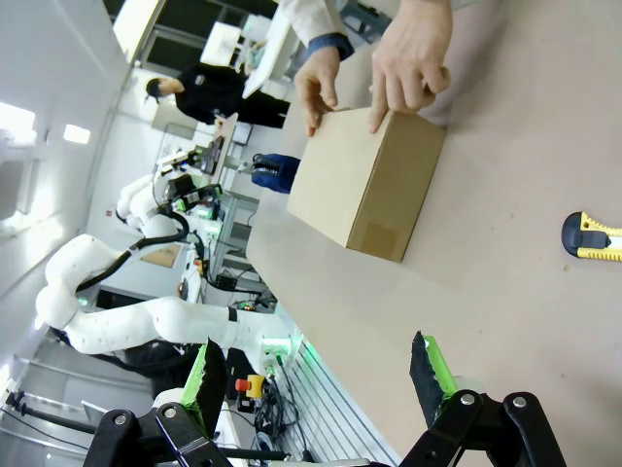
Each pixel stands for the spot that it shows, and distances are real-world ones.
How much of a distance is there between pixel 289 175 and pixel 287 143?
273 mm

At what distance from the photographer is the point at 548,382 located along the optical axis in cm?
23.1

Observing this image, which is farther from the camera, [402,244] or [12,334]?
[12,334]

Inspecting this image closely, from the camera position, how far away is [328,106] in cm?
57.6

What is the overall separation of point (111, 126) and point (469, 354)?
6101 millimetres

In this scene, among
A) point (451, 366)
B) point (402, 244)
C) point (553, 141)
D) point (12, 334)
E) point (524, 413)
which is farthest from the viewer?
point (12, 334)

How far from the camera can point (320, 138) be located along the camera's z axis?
570 mm

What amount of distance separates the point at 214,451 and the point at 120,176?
6.091m

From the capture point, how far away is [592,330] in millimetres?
209

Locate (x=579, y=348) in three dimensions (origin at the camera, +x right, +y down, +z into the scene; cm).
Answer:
(21.3, 8.4, 21.4)

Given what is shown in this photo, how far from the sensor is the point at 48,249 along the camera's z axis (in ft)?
11.173

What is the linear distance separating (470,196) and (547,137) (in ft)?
0.365

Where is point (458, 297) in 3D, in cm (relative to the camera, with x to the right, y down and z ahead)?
(15.5, 5.8, 35.1)

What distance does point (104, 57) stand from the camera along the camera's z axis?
11.393 ft

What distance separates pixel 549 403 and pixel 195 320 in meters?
0.778

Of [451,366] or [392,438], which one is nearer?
[451,366]

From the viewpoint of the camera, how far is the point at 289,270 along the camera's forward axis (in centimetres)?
77.9

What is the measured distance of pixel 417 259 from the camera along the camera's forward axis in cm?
42.4

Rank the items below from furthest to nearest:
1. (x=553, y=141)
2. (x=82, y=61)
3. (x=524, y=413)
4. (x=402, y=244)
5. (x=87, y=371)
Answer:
(x=87, y=371), (x=82, y=61), (x=402, y=244), (x=553, y=141), (x=524, y=413)

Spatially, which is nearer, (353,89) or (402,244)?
(402,244)

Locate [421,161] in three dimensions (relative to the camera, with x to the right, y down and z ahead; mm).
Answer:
(137, -101, 421)

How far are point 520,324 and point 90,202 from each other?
6204 mm

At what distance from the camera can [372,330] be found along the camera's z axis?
1.547ft
